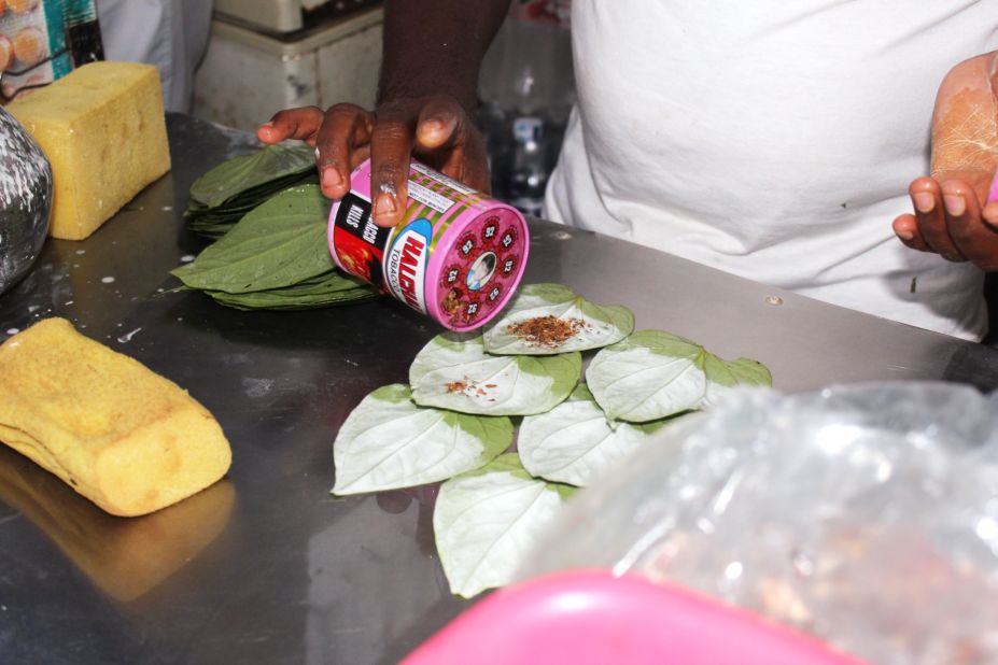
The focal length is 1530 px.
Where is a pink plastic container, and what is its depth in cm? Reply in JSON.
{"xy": [433, 246], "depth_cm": 78.8}
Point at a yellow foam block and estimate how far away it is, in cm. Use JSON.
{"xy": [97, 140], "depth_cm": 95.2}
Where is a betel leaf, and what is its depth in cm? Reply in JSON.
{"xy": [410, 442], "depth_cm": 78.2}
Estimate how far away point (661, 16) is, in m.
0.945
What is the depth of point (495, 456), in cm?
78.0
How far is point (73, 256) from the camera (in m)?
0.935
